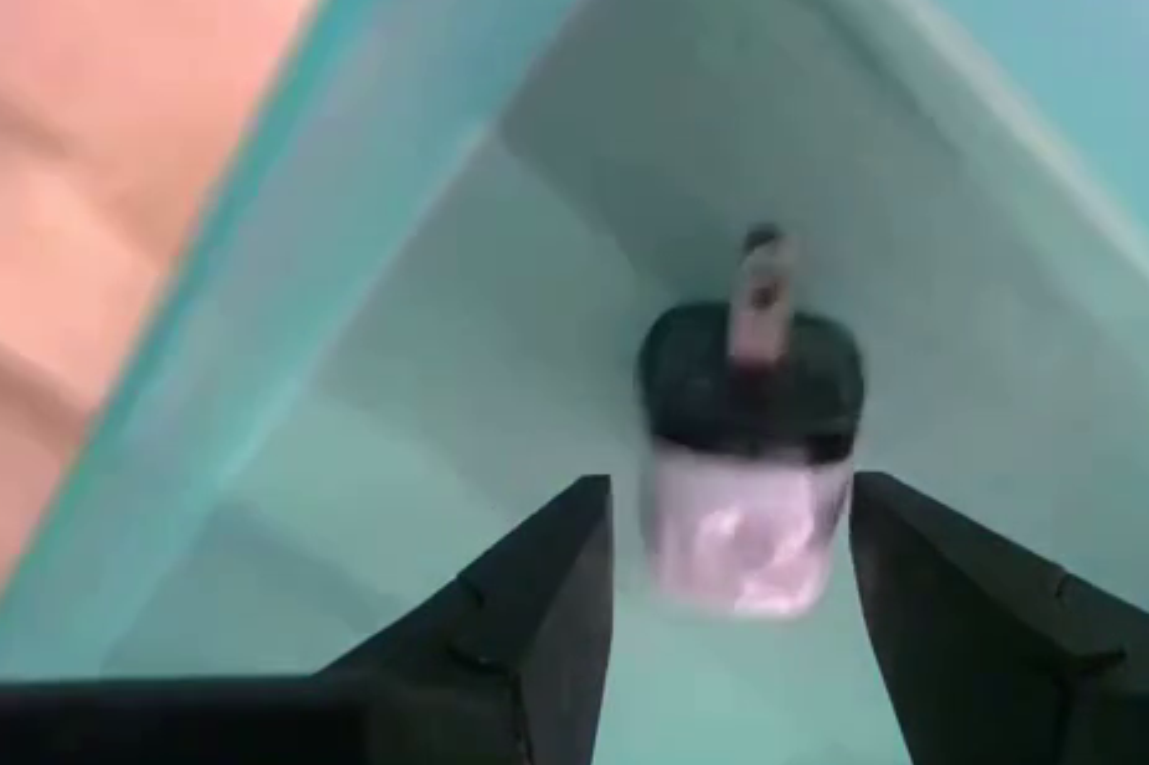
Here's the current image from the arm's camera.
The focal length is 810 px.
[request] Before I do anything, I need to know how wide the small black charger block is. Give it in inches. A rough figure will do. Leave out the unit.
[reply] 1
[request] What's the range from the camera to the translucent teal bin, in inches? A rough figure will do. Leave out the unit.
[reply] 4
